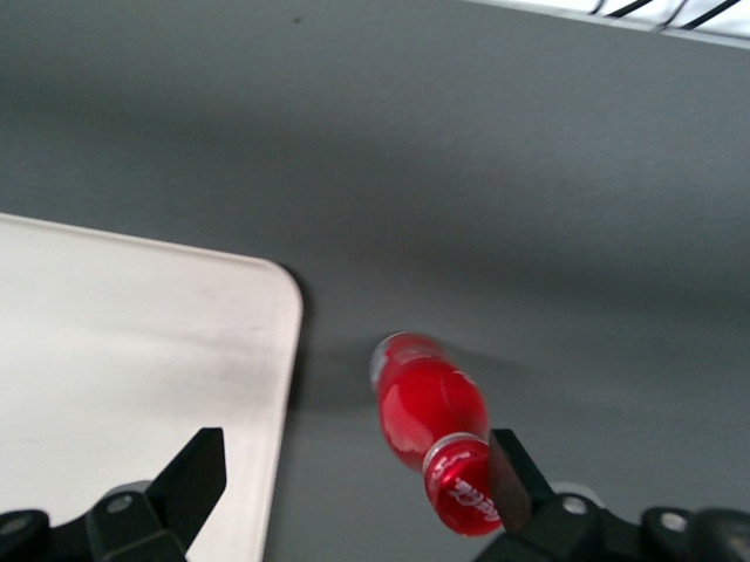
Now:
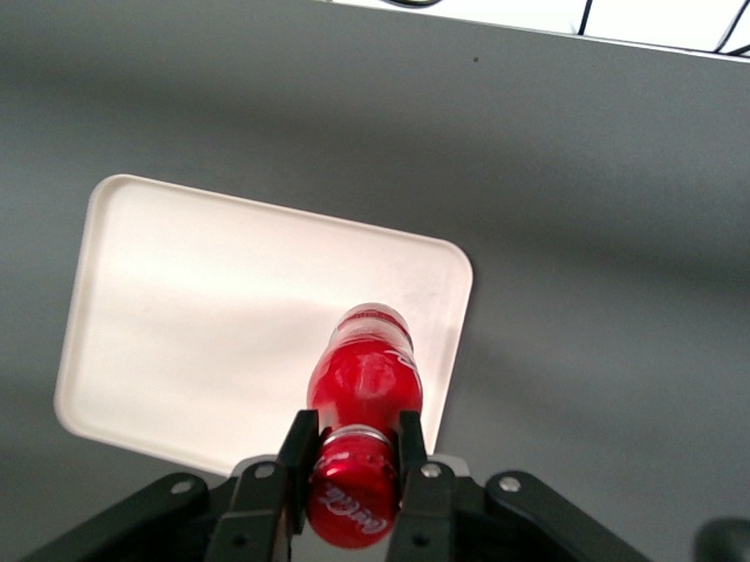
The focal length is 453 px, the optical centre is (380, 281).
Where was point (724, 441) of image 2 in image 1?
[618, 489]
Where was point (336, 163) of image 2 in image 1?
[119, 159]
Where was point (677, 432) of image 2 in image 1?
[565, 482]
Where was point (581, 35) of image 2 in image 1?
out of view
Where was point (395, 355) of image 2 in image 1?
moved
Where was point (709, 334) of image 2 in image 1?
[598, 362]
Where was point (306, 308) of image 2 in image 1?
[90, 353]
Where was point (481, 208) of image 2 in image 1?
[312, 215]
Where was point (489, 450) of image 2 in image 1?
[338, 520]
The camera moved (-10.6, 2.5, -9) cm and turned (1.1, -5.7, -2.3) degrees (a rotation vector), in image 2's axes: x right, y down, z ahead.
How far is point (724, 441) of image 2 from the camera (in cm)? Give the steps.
Match in image 1: (618, 489)
Lens distortion: small
Without the rotation = (618, 489) rotated by (-1.1, 5.7, 2.3) degrees = (672, 524)
Shift in y = 524 - 441 = 83 px
Pixels from centre = 524 - 281 = 243 px
Depth = (focal length * move down - pixels from centre * move ahead) / shift = (453 * 2.5 - 243 * (-9)) / 83 = (1132.5 - (-2187)) / 83 = 3319.5 / 83 = 40.0 cm
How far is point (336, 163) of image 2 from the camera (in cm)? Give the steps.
Match in image 1: (119, 159)
Lens distortion: small
Without the rotation = (119, 159) rotated by (-1.1, 5.7, 2.3) degrees = (182, 165)
Shift in x = 182 - 336 = -154 px
Pixels from centre = 182 - 380 = -198 px
Depth = (focal length * move right - pixels from centre * move ahead) / shift = (453 * (-10.6) - (-198) * (-9)) / (-154) = (-4801.8 - 1782) / (-154) = -6583.8 / (-154) = 42.8 cm
